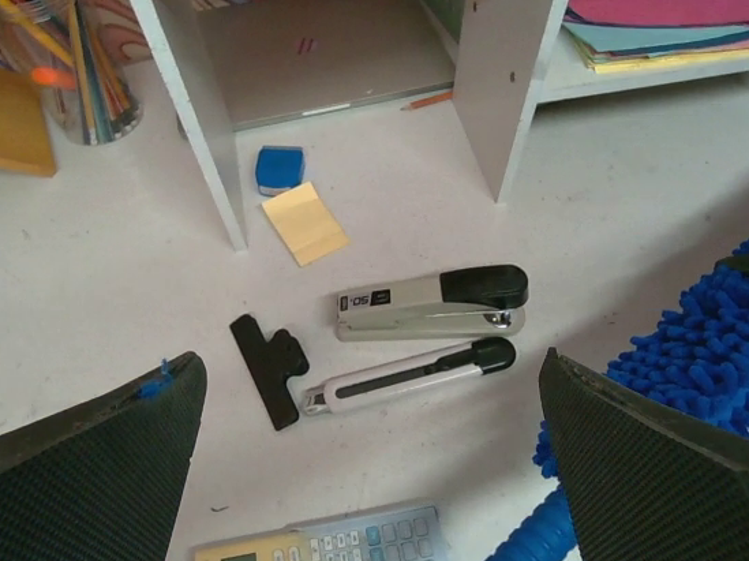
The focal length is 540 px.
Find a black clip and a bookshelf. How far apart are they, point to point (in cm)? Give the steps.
Black clip: at (273, 361), depth ≈ 41.4 cm
Bookshelf: at (519, 62), depth ≈ 40.2 cm
Difference across the image ≈ 29.4 cm
Depth difference = 41.4 − 40.2 = 1.2 cm
Straight-line distance = √(difference across the image² + depth difference²) = √(29.4² + 1.2²) = 29.4 cm
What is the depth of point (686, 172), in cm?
52.3
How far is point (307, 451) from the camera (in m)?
0.391
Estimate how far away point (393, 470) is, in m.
0.383
